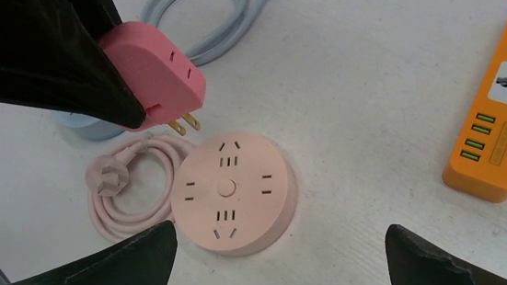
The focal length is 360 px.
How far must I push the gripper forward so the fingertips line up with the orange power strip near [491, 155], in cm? 9.4 cm.
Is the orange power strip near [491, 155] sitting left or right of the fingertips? Right.
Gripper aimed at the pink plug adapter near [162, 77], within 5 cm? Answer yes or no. No.
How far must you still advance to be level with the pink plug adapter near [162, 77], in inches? 3.2 in.
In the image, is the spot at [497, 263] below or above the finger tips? Below.
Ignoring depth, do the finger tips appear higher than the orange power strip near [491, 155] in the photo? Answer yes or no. No.
